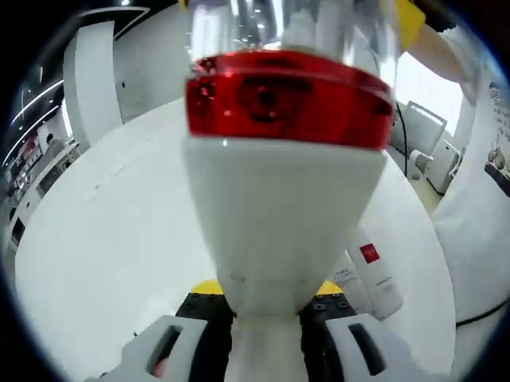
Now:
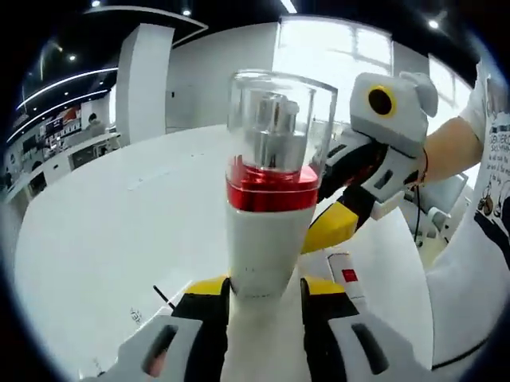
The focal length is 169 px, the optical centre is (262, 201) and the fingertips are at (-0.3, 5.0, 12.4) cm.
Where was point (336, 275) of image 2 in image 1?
[355, 257]
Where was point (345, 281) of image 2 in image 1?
[365, 260]
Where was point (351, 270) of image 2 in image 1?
[370, 244]
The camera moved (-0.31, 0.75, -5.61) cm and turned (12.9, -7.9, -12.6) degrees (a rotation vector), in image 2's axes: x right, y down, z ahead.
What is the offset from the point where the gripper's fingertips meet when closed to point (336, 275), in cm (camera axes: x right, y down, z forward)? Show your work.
Same point in image 1: (355, 257)
Lens distortion: significant, but it mostly cancels in the depth
With the camera's turn undone = (355, 257) rotated by (-12.9, 7.9, 12.6) degrees = (380, 339)
Shift in y = 339 - 275 = 64 px
Pixels from centre = 339 - 201 = 138 px
Depth = (focal length · move down - pixels from centre · move ahead) / shift = (169 · 0.75 - 138 · (-5.61)) / 64 = (126.75 - (-774.18)) / 64 = 900.93 / 64 = 14.1 cm
Right of the camera ≈ 7.2 cm
Down from the camera ≈ 7.2 cm
Offset = (right, down, depth) - fingertips = (7.2, 7.2, 14.1) - (-0.3, 5.0, 12.4) = (7.5, 2.2, 1.7) cm
Would the fingertips close on that exact spot? no
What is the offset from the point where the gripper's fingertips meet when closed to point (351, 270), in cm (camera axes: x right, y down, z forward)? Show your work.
Same point in image 1: (370, 244)
Lens distortion: significant, but it mostly cancels in the depth
With the camera's turn undone = (370, 244) rotated by (-12.9, 7.9, 12.6) degrees = (402, 327)
Shift in y = 327 - 270 = 57 px
Pixels from centre = 327 - 201 = 126 px
Depth = (focal length · move down - pixels from centre · move ahead) / shift = (169 · 0.75 - 126 · (-5.61)) / 57 = (126.75 - (-706.86)) / 57 = 833.61 / 57 = 14.6 cm
Right of the camera ≈ 9.2 cm
Down from the camera ≈ 7.1 cm
Offset = (right, down, depth) - fingertips = (9.2, 7.1, 14.6) - (-0.3, 5.0, 12.4) = (9.5, 2.1, 2.2) cm
Would the fingertips close on that exact spot? no
